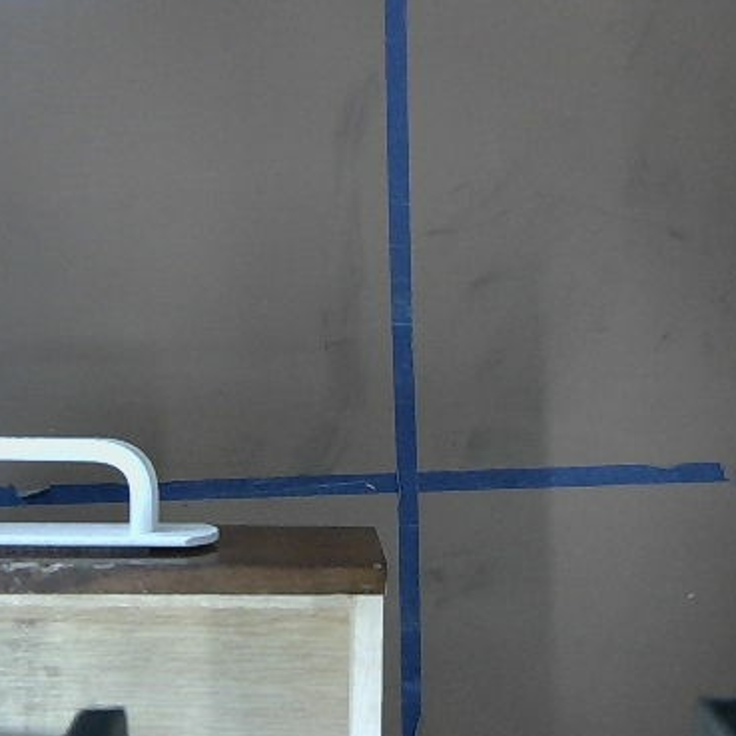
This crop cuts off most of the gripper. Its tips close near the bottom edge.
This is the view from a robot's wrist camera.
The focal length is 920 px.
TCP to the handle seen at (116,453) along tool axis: 15 cm.
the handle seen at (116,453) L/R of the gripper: Left.
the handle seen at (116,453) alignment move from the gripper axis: Left by 8 cm; up by 2 cm.
